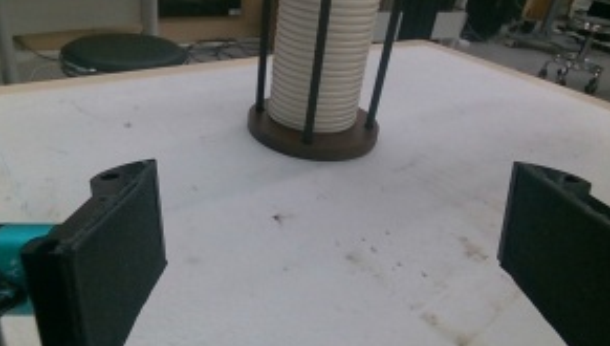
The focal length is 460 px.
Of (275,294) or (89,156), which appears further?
(89,156)

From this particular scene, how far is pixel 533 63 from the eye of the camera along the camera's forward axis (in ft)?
10.807

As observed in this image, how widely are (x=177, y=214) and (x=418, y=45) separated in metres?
0.566

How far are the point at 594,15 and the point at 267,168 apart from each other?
4273mm

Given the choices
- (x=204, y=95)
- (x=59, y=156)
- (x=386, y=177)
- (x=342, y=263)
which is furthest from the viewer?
(x=204, y=95)

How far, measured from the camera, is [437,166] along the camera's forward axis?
0.359 metres

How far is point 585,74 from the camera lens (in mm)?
3380

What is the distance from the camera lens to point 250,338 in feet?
0.634

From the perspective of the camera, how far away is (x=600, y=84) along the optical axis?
318.5 cm

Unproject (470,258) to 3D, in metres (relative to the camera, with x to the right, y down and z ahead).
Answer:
(0.095, 0.049, 0.263)

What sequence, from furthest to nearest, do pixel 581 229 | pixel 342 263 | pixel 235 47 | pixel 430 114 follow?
pixel 235 47
pixel 430 114
pixel 342 263
pixel 581 229

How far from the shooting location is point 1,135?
0.309 metres

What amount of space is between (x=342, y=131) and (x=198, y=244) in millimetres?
165

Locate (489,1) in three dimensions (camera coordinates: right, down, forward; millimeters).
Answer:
(1393, -1299, 3495)

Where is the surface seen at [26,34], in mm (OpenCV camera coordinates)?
(-1209, -600, 1938)

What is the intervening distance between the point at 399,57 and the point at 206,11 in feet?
7.582

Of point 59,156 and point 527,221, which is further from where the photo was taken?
point 59,156

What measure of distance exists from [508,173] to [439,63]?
305mm

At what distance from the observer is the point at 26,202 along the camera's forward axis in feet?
0.820

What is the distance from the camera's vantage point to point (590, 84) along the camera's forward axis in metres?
3.114

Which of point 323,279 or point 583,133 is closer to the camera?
point 323,279

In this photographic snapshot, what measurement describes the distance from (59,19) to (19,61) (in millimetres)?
258

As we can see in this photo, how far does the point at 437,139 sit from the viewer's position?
40.8cm
